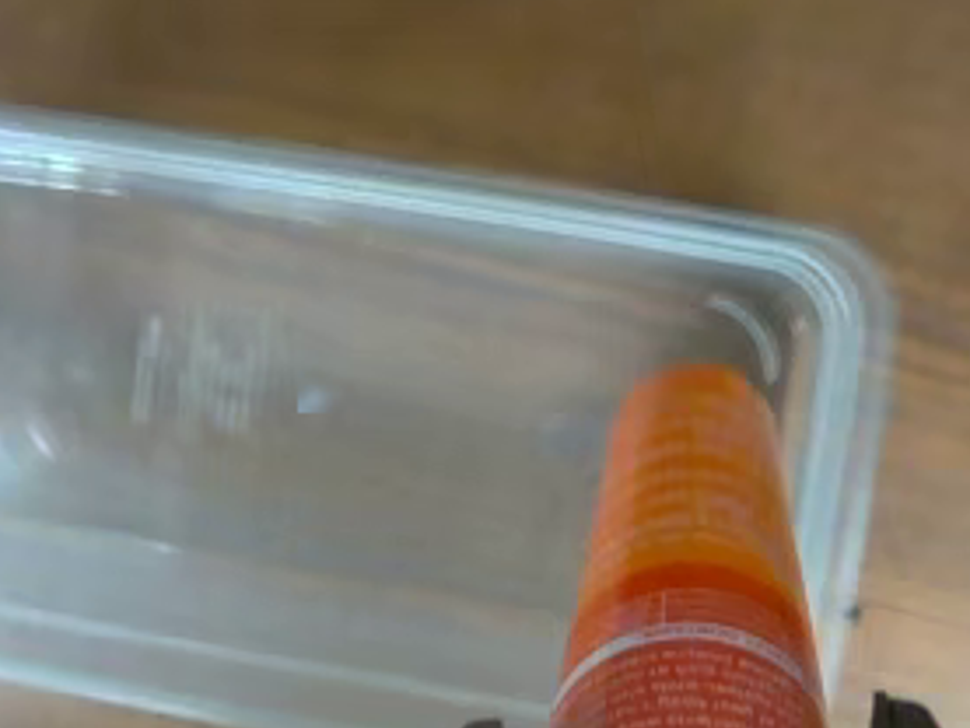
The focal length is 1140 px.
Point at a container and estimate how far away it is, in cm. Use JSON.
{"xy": [117, 407], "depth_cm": 36.8}
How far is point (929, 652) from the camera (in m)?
0.348
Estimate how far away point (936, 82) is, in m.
0.340
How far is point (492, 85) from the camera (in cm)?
35.2
